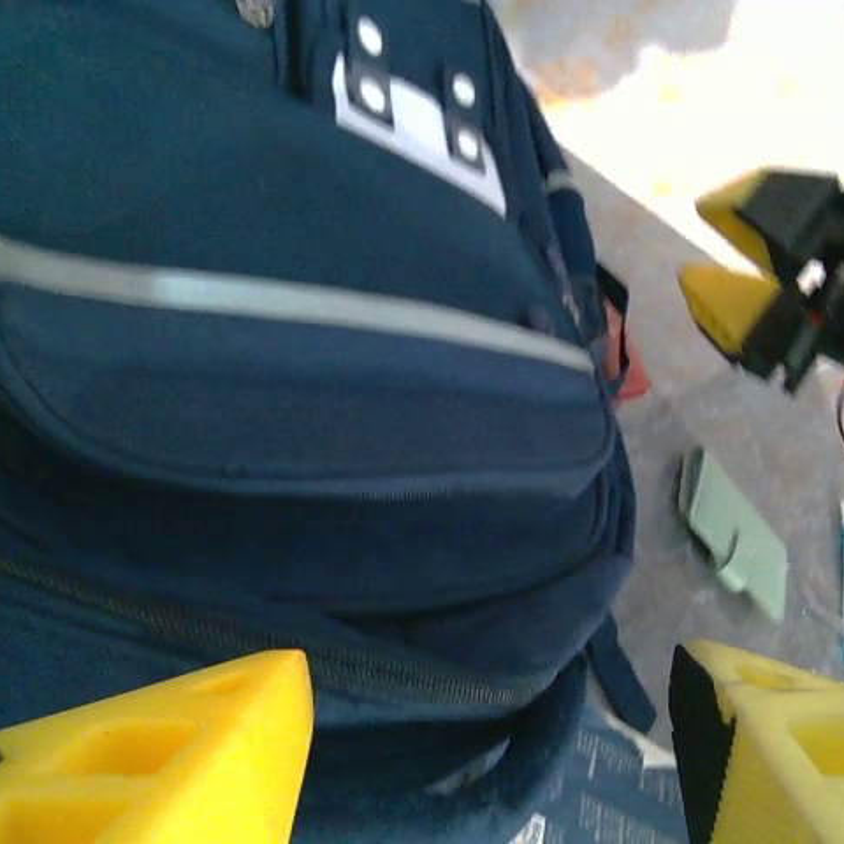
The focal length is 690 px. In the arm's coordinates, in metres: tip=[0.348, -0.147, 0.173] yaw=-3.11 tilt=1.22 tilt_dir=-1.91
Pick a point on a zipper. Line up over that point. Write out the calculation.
Zipper: pixel (341, 669)
Spot straight below the gripper: (206, 763)
Gap right in the picture ~ 0.030 m
Gap up in the picture ~ 0.026 m
Picture right, in the arm's axes = (cos(yaw), sin(yaw)) = (cos(-3.11), sin(-3.11)) = (-1.000, -0.032)
Picture up, in the arm's axes = (-sin(yaw), cos(yaw)) = (0.032, -1.000)
Move = gap right * picture right + gap up * picture up = 0.030 * (-1.000, -0.032) + 0.026 * (0.032, -1.000) = (-0.029, -0.027) m
New position = tip + move = (0.348, -0.147) + (-0.029, -0.027) = (0.319, -0.174) m
Length of the move = sqrt((-0.029)**2 + (-0.027)**2) = 0.040 m
Lined up before the move (within 0.02 m)? 0.040 >= 0.02, so no
